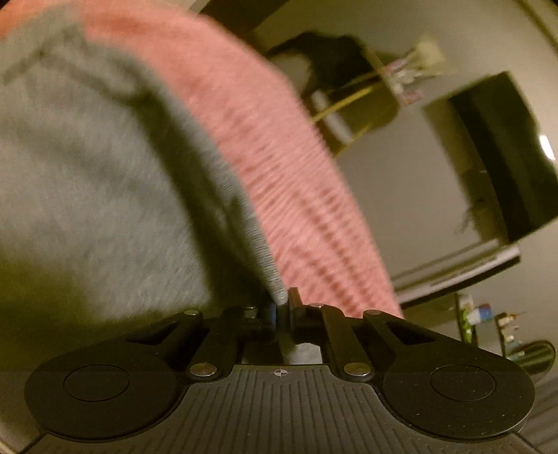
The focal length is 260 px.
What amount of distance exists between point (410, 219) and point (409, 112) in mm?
691

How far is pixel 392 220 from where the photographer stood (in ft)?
5.294

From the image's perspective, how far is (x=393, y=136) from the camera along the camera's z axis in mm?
1489

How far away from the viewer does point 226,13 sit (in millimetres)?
1536

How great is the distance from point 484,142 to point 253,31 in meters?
2.002

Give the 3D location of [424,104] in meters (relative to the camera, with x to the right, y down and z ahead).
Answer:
(0.909, -0.807, 1.326)

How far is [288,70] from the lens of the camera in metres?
1.360

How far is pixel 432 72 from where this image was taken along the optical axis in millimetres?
1079

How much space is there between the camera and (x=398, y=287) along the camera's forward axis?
5.175ft

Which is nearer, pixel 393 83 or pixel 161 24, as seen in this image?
pixel 161 24

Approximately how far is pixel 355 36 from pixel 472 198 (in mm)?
1331

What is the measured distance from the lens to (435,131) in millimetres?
1341

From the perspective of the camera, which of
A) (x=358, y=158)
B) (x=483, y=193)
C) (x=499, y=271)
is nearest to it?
(x=499, y=271)

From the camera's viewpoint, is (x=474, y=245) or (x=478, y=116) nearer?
(x=478, y=116)

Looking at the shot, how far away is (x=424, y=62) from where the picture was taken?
1.052 metres

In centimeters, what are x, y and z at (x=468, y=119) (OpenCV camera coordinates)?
(113.2, -67.3, 115.8)

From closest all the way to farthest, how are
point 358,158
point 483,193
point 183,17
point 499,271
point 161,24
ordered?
point 161,24
point 183,17
point 499,271
point 483,193
point 358,158

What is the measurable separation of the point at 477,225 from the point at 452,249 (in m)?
0.232

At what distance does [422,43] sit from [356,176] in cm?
99.1

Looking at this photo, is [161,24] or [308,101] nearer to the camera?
[161,24]

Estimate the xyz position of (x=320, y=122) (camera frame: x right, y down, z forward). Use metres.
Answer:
(0.234, -0.645, 1.428)

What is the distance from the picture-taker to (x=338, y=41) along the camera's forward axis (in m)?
1.313

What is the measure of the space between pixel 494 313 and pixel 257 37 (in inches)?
109.08
